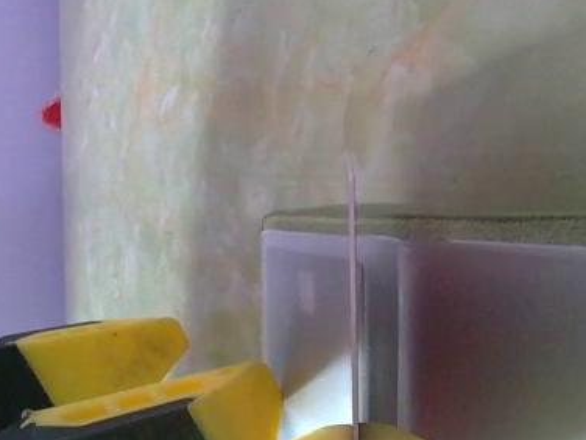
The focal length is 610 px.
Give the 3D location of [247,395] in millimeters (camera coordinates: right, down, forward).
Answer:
(-12, 45, 158)

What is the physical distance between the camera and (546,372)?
0.102 metres

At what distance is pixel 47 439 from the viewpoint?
5.08 inches

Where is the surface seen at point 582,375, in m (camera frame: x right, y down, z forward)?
(0.047, 0.026, 0.096)

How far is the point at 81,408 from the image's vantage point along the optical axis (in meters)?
0.142

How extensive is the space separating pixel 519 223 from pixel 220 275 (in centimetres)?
14.6

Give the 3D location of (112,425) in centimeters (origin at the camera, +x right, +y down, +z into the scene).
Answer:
(-3.8, 4.4, 13.3)

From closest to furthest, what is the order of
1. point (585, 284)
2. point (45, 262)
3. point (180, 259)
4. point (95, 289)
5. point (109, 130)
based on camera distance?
point (585, 284) → point (180, 259) → point (109, 130) → point (95, 289) → point (45, 262)

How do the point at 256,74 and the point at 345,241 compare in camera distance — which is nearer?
the point at 345,241

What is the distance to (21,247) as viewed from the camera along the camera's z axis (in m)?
0.619

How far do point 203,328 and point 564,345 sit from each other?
0.178m

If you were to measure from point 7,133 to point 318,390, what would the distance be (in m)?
0.543

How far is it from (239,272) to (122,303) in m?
0.176

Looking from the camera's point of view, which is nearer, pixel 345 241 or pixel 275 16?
pixel 345 241

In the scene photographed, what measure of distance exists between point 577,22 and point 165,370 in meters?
0.196

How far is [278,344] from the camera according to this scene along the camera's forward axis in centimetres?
19.3

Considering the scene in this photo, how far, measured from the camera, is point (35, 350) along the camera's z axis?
8.66 inches

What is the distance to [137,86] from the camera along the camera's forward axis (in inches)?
13.06

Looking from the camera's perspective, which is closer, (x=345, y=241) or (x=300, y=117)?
(x=345, y=241)

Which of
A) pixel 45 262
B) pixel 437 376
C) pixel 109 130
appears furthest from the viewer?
pixel 45 262

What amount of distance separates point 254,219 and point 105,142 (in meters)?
0.226

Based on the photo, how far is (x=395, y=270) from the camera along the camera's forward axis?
0.138m

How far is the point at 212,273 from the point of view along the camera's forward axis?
0.801 feet
